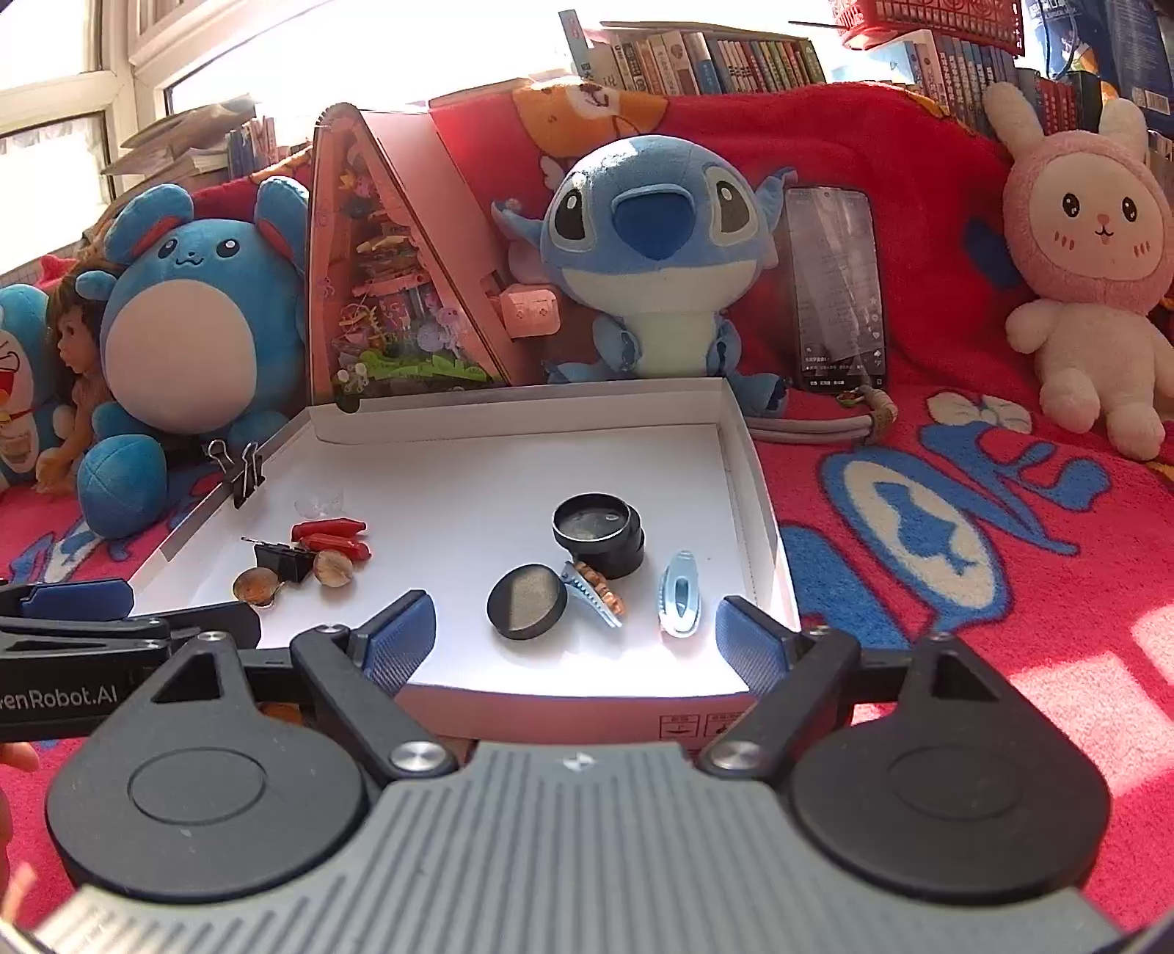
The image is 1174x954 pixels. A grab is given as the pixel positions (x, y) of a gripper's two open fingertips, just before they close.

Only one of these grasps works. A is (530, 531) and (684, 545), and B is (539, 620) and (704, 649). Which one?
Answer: A

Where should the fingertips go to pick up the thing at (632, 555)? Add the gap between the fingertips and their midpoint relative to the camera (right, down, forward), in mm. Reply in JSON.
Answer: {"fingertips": [[489, 569], [653, 579]], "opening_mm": 72, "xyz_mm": [-5, 46, 231]}

